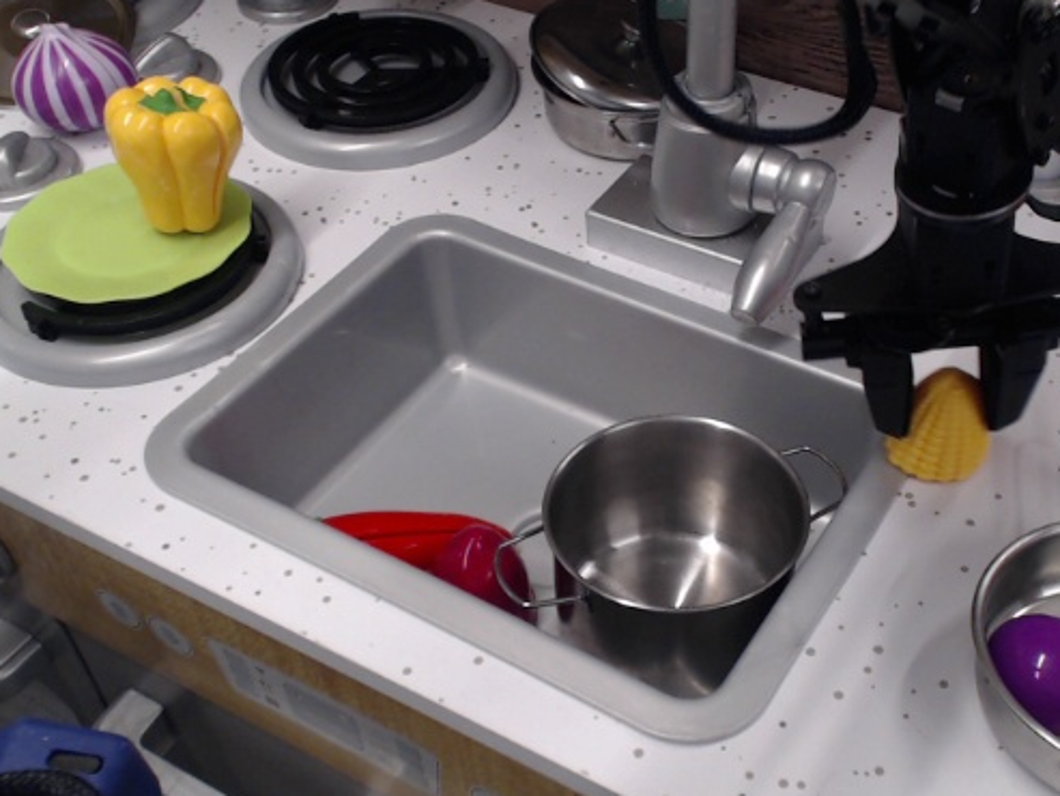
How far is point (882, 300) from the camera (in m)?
0.421
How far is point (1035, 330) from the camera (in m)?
0.426
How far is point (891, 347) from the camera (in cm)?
43.0
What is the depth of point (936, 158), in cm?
37.9
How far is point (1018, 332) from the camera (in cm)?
43.0
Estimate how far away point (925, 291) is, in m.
0.413
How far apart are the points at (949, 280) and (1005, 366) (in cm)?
4.5
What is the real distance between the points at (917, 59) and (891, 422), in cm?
13.4
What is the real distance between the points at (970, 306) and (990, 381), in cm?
5.9
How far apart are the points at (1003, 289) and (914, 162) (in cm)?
5.7
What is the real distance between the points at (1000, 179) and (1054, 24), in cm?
5.3
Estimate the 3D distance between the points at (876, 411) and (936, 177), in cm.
9.9
